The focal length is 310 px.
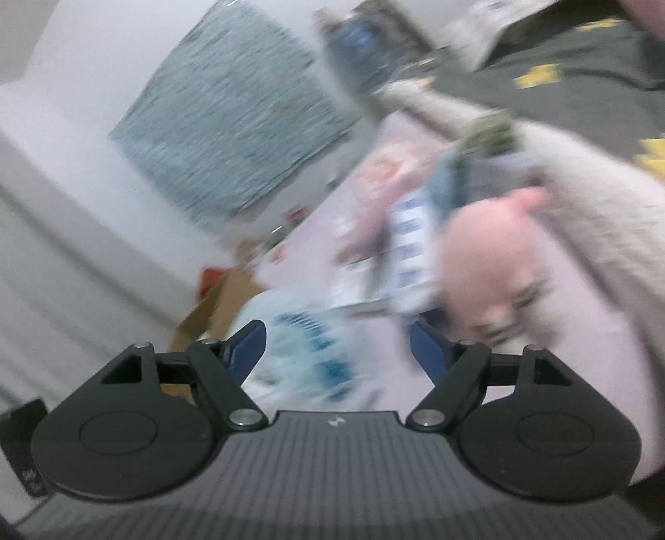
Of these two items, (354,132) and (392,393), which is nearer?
(392,393)

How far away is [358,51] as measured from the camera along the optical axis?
132.7 cm

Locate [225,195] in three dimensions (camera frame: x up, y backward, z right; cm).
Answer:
(44.3, -195.9, -75.7)

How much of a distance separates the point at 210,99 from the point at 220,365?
6.492 ft

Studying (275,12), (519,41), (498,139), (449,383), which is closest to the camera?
(449,383)

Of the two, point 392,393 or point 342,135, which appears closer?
point 392,393

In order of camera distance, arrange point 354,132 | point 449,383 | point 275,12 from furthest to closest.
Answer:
1. point 354,132
2. point 275,12
3. point 449,383

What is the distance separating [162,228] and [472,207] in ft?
6.75

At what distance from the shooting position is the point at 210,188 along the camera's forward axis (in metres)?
1.93

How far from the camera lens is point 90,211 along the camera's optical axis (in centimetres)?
144.2

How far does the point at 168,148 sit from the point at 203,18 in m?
0.90

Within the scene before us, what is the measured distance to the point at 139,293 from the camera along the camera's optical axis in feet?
5.38

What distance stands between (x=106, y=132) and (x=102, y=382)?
2.46m

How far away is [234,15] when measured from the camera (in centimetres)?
131.2

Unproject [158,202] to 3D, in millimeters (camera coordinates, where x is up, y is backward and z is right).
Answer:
(415, -1927, -1287)

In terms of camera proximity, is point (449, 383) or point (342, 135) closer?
point (449, 383)

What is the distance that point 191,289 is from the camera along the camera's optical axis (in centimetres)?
171.8

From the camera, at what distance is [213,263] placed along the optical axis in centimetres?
197.5

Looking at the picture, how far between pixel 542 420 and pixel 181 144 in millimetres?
2157

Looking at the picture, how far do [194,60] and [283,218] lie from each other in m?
1.25

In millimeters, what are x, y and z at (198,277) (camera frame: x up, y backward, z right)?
(-107, -1792, -873)

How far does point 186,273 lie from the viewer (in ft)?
5.76

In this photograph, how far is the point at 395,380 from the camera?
0.984ft
